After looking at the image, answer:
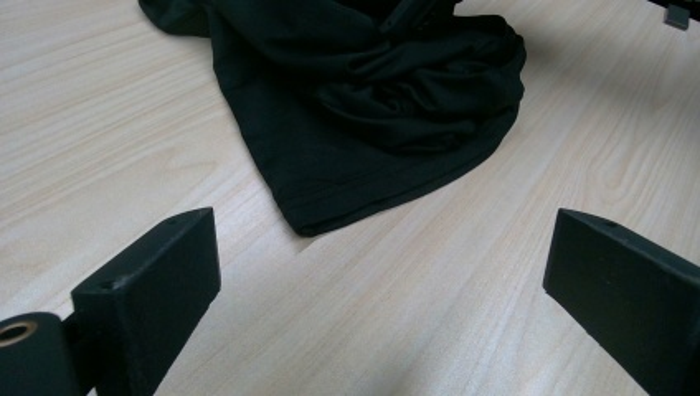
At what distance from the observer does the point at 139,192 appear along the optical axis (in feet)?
0.574

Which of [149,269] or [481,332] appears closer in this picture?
[149,269]

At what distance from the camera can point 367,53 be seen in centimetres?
20.1

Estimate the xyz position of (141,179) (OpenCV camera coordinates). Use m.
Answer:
(-0.105, -0.010, 0.180)

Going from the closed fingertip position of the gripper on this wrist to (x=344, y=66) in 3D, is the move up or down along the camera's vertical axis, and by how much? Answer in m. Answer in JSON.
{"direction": "up", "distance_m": 0.081}

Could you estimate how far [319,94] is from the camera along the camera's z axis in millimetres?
207

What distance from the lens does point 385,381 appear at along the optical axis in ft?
0.459

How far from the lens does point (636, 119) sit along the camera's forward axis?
0.844 ft

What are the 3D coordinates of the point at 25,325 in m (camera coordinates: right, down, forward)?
(-0.052, 0.020, 0.057)

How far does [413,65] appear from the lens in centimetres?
20.5

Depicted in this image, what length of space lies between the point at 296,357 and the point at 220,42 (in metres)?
0.199

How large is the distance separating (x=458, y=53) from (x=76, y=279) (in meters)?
0.226

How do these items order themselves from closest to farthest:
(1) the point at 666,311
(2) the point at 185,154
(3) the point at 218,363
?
(1) the point at 666,311
(3) the point at 218,363
(2) the point at 185,154

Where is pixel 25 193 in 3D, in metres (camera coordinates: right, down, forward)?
(-0.153, -0.002, 0.167)

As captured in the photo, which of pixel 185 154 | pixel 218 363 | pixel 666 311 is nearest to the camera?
pixel 666 311

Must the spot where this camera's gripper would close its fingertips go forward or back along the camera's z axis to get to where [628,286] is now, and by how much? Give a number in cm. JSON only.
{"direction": "back", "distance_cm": 4.7}

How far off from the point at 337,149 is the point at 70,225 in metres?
0.132

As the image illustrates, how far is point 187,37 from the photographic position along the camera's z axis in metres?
0.251

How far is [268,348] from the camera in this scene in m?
0.142

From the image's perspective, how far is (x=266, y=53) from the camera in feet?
0.689

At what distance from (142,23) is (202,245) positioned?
0.245m

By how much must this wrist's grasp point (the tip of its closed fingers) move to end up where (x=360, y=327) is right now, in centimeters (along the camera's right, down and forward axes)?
(-0.5, 4.7, 3.7)

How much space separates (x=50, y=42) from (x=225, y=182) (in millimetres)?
166

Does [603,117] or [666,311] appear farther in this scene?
[603,117]

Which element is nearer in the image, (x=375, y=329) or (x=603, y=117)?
(x=375, y=329)

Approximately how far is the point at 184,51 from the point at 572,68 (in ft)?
0.966

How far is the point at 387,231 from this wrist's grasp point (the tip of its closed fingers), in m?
0.067
